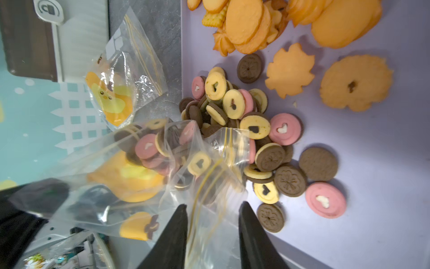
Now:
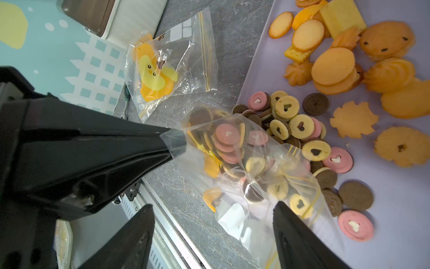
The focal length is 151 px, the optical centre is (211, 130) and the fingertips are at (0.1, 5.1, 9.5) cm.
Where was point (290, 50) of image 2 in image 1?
[206, 16]
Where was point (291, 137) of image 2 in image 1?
[229, 120]
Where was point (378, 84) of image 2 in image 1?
[299, 14]
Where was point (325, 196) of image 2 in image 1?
[284, 174]
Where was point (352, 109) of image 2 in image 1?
[284, 59]
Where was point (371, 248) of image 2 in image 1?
[348, 224]
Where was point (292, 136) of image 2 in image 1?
[229, 118]
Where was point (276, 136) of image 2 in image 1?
[218, 123]
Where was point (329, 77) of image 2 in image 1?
[243, 31]
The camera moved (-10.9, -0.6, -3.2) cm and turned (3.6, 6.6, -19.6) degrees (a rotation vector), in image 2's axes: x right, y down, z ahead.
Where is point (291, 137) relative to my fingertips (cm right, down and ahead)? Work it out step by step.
In image 1: (229, 120)
Lens distortion: small
With the camera's turn undone = (229, 120) rotated by (-3.6, -6.6, 19.6) degrees = (213, 133)
Parallax in x = 213 - 291 = -78 px
Pixels from centre = 213 - 211 = 2 px
Depth = (focal length * move right - pixels from centre * move ahead) / parallax = (151 * (-10.9) - 2 * (-3.2)) / (-78) = (-1645.9 - (-6.4)) / (-78) = -1639.5 / (-78) = 21.0 cm
Right of the camera = (x - centre x) * depth / focal length = (291 - 211) * 21.0 / 151 = 11.1 cm
Down from the camera = (y - centre y) * depth / focal length = (137 - 130) * 21.0 / 151 = 1.0 cm
Offset = (right, down, depth) - fingertips = (11.1, 1.0, 21.0) - (0.1, 5.1, 9.5) = (11.0, -4.1, 11.5) cm
Between the fingers? no
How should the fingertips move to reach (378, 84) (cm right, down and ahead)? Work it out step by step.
In image 1: (299, 14)
Lens distortion: small
With the camera's turn undone = (299, 14) rotated by (-3.6, -6.6, 19.6) degrees = (303, 64)
Parallax in x = 303 - 378 = -75 px
Pixels from centre = 303 - 211 = 92 px
Depth = (focal length * move right - pixels from centre * move ahead) / parallax = (151 * (-10.9) - 92 * (-3.2)) / (-75) = (-1645.9 - (-294.4)) / (-75) = -1351.5 / (-75) = 18.0 cm
Right of the camera: about 20.0 cm
Down from the camera: about -5.1 cm
Offset = (right, down, depth) - fingertips = (20.0, -5.1, 18.0) - (0.1, 5.1, 9.5) = (19.9, -10.2, 8.5) cm
Between the fingers? no
